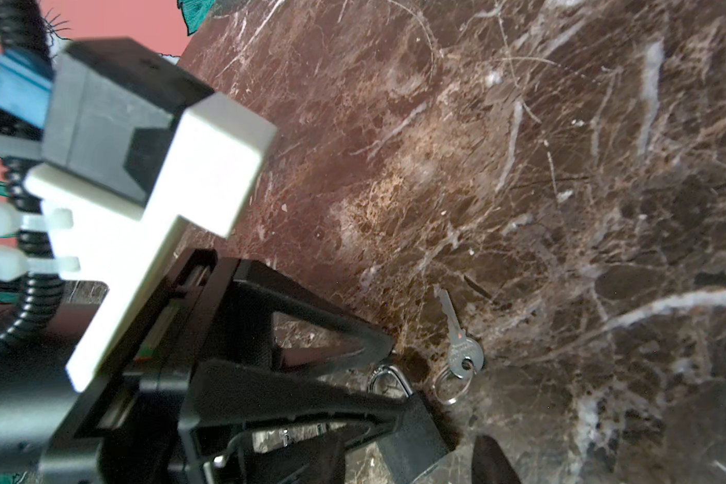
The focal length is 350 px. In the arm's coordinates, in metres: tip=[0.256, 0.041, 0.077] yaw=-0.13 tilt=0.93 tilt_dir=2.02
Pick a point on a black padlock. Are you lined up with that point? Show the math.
Black padlock: pixel (414, 445)
Where the gripper would land, going straight down: (496, 420)
Error right in the image ~ -0.034 m
Error up in the image ~ -0.010 m
Image right, in the arm's axes = (cos(yaw), sin(yaw)) = (cos(-0.13), sin(-0.13)) = (0.992, -0.130)
Image up, in the arm's axes = (-sin(yaw), cos(yaw)) = (0.130, 0.992)
Move = error right * image right + error up * image up = -0.034 * (0.992, -0.130) + (-0.010) * (0.130, 0.992) = (-0.035, -0.005) m
Goal = tip + move = (0.256, 0.041) + (-0.035, -0.005) = (0.221, 0.036) m
Length of the move = sqrt((-0.035)**2 + (-0.005)**2) = 0.035 m
Lined up (within 0.02 m)? 0.035 >= 0.02, so no
